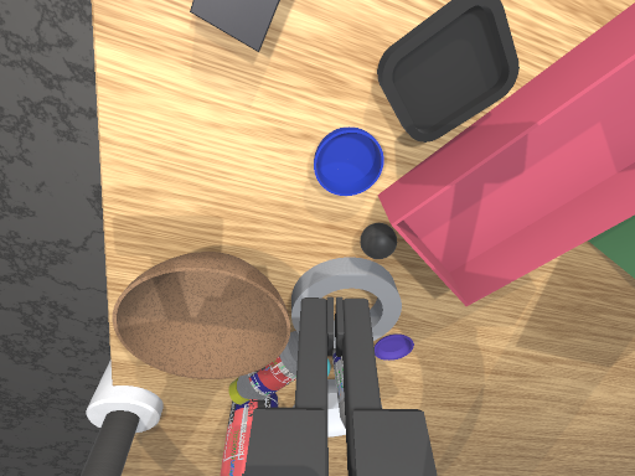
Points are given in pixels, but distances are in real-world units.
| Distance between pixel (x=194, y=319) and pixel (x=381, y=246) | 203 millimeters |
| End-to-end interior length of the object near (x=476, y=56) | 69 millimeters |
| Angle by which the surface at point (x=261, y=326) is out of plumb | 32° |
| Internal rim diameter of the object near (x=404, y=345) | 44 millimeters |
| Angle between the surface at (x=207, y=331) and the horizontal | 54° |
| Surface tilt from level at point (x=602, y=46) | 90° |
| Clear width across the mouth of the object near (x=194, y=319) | 138 millimeters |
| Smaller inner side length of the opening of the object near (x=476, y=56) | 58 millimeters |
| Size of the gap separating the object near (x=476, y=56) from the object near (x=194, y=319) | 157 millimeters |
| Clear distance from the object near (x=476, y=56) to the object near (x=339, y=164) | 21 millimeters |
